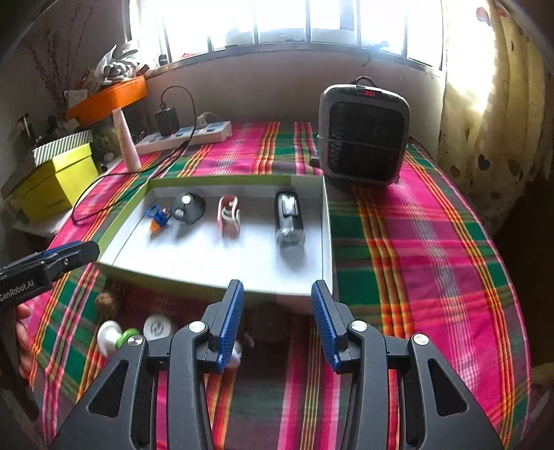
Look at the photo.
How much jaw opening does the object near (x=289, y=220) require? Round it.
1 inch

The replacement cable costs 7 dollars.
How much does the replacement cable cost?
The replacement cable costs 7 dollars.

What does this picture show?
A black gripper reaches over a table with a bright plaid cloth, which holds a shallow tray of small items, a dark boxy appliance and some scattered small objects near a window.

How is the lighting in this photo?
Bright daylight comes through the window at the back and washes it out.

